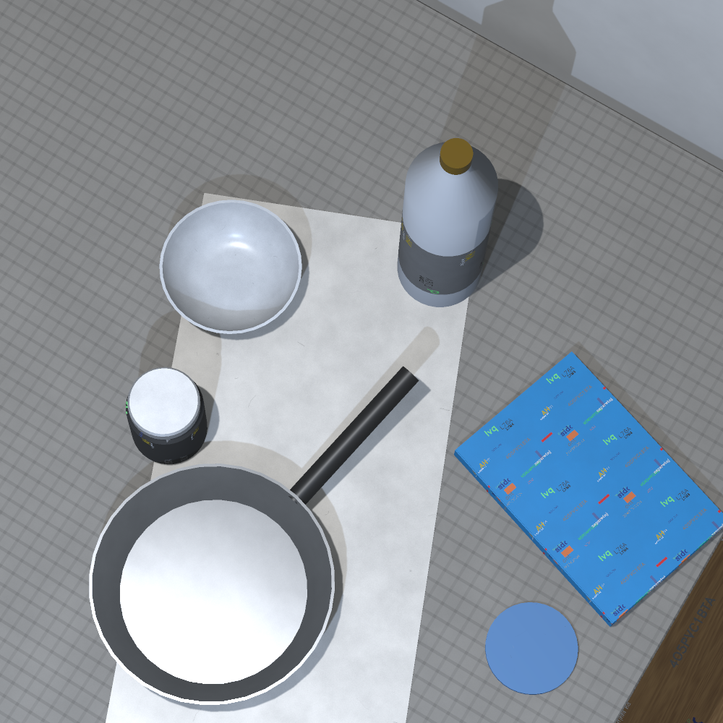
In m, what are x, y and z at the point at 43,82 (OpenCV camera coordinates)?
(-0.337, -0.297, 2.511)

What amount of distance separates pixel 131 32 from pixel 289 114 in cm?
19.4

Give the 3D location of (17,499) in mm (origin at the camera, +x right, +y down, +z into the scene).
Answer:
(-345, 138, 2376)

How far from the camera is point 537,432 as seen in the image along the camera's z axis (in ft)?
7.831

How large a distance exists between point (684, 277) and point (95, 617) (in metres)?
0.701

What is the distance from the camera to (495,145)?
98.39 inches

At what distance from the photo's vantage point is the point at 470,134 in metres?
2.502

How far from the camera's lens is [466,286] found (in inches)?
94.69

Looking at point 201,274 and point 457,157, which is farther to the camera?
point 201,274

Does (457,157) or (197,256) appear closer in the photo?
(457,157)

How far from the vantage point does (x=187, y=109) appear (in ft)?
8.217

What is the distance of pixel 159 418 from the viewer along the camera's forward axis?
2.297 m

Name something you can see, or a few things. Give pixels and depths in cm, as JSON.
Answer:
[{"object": "book", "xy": [591, 488], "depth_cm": 237.1}, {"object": "pan", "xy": [222, 572], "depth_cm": 235.2}]

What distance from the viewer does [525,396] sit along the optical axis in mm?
2398

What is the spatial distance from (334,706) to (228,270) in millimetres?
464

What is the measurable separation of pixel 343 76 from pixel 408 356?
0.320 m

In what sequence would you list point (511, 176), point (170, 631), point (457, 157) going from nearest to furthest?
1. point (457, 157)
2. point (170, 631)
3. point (511, 176)

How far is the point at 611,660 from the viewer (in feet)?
7.672
